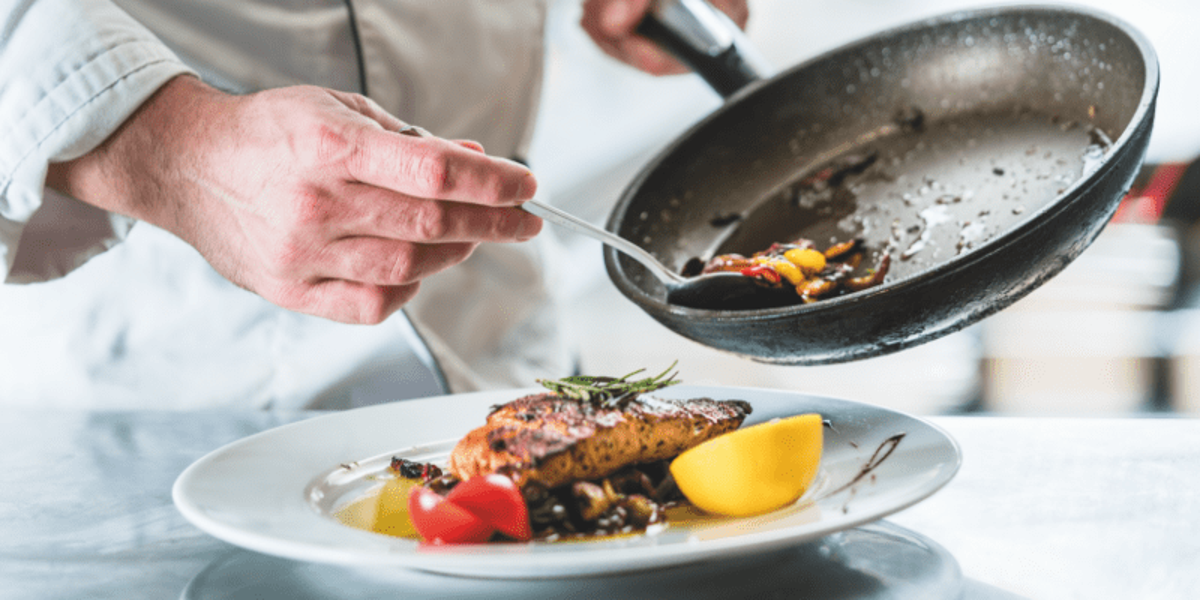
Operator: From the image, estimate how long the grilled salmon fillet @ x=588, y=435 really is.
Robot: 11.7 cm
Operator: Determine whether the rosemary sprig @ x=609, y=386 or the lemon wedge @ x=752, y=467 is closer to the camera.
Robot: the lemon wedge
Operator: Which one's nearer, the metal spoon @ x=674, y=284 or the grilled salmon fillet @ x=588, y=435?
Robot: the grilled salmon fillet
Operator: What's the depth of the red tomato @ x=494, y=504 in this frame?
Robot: 43.3 cm
